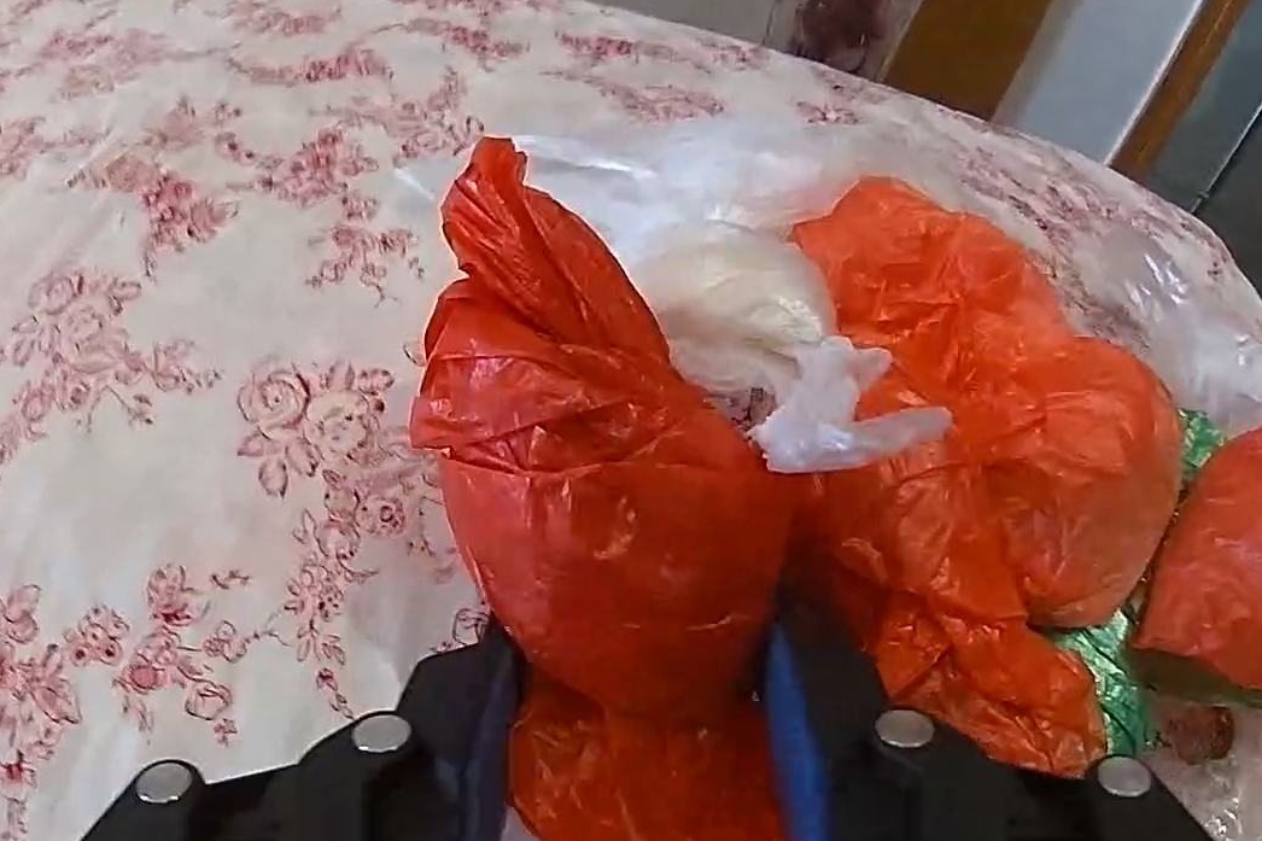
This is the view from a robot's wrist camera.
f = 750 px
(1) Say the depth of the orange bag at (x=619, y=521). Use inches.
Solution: roughly 3.7 inches
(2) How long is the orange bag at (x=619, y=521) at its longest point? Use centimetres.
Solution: roughly 7.4 centimetres
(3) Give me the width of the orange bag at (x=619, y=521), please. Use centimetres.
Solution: roughly 3.9 centimetres
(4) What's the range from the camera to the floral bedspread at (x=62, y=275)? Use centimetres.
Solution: roughly 15.3 centimetres
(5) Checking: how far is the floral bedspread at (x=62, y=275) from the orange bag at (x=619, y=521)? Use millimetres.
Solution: roughly 173 millimetres
